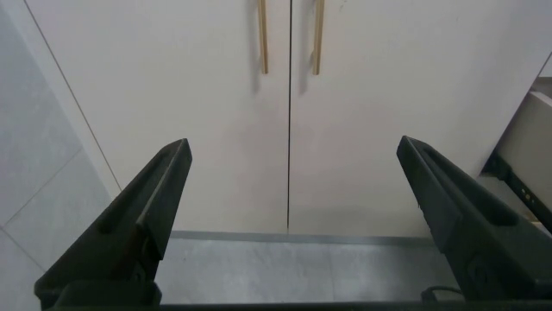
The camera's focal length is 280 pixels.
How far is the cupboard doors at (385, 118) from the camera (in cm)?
50.9
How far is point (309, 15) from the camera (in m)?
0.416
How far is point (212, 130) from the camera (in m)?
0.559
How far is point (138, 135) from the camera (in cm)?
57.3
